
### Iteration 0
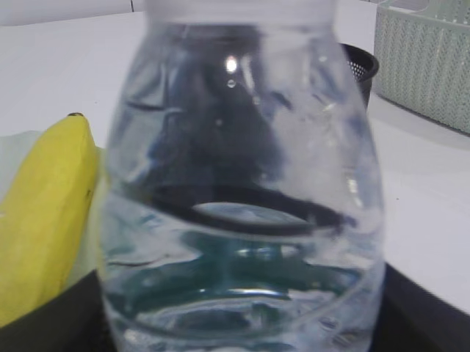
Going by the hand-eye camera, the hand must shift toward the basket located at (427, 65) up.

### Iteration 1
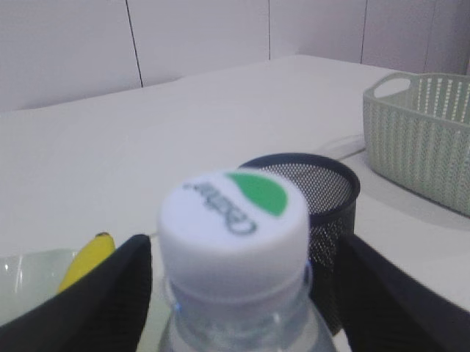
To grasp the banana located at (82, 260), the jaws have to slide left.

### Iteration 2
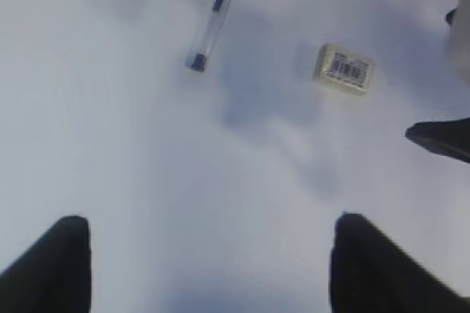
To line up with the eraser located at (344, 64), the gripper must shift right.

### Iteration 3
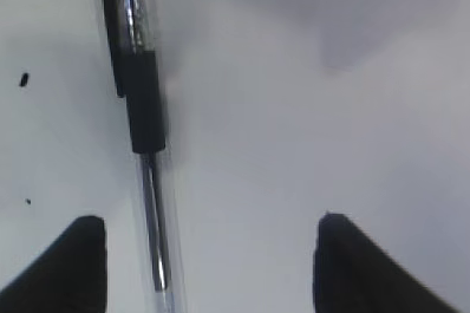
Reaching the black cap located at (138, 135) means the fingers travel 1 inch to the left, 0 inches up and 2 inches forward.
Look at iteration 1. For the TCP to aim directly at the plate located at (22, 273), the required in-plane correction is 6 inches to the left and 4 inches down.
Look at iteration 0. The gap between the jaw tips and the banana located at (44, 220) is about 4 inches.
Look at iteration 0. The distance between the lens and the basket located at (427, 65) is 13 inches.
